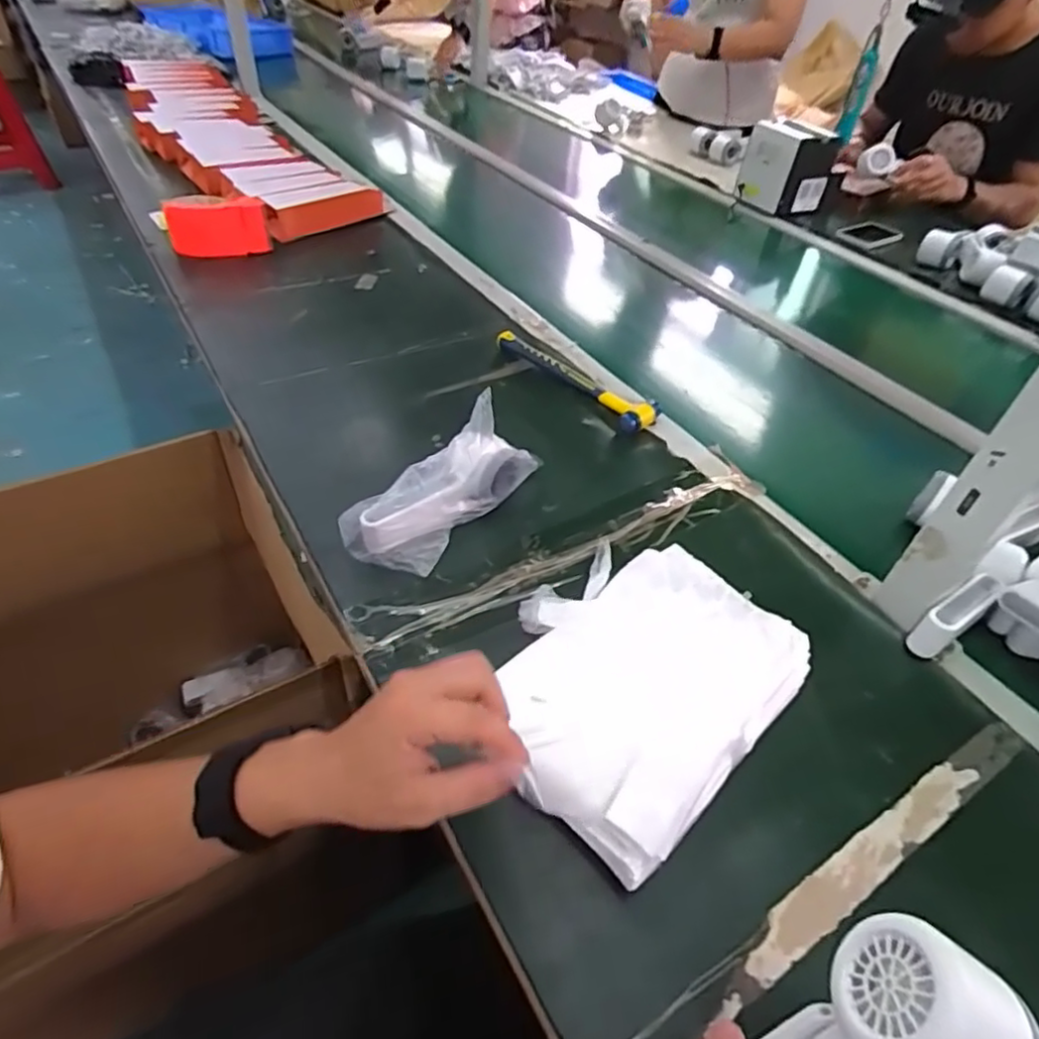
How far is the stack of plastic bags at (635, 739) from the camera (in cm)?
47.5
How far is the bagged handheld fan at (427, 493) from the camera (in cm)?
59.4
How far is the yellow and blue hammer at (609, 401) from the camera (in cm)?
79.8
